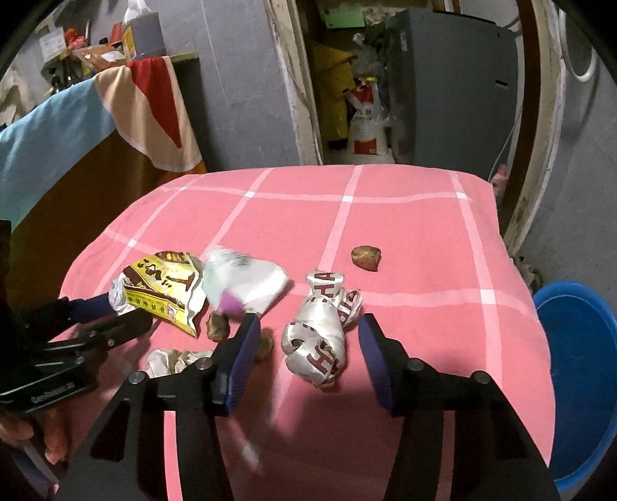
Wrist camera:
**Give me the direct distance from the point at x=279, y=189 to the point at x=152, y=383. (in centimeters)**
21.9

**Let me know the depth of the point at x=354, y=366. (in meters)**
0.107

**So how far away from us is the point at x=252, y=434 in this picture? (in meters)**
0.088

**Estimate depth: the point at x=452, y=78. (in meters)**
0.552

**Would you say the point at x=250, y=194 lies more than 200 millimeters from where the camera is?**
Yes

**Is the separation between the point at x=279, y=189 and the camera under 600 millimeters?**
Yes

